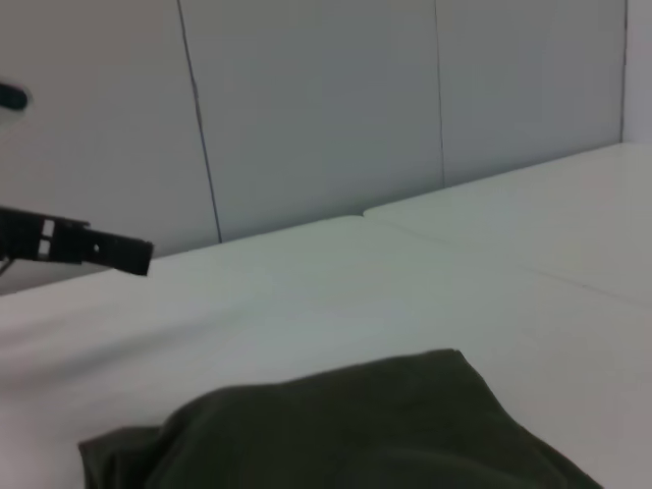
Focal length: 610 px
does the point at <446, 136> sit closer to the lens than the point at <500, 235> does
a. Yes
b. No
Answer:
b
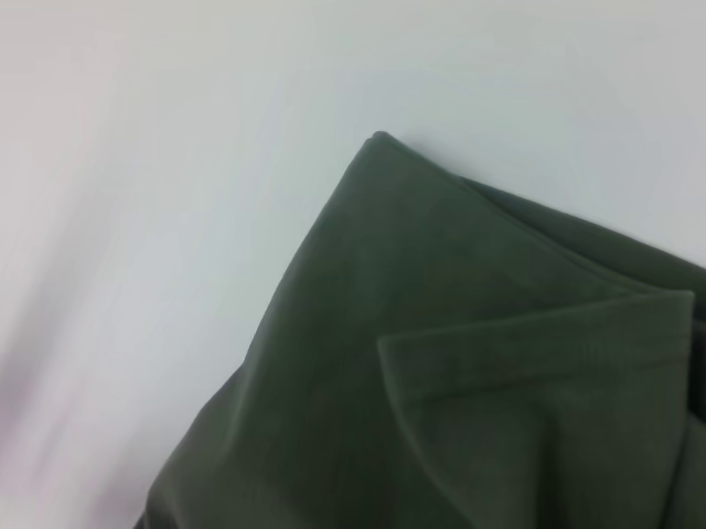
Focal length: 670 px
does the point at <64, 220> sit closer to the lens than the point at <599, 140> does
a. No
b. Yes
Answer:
a
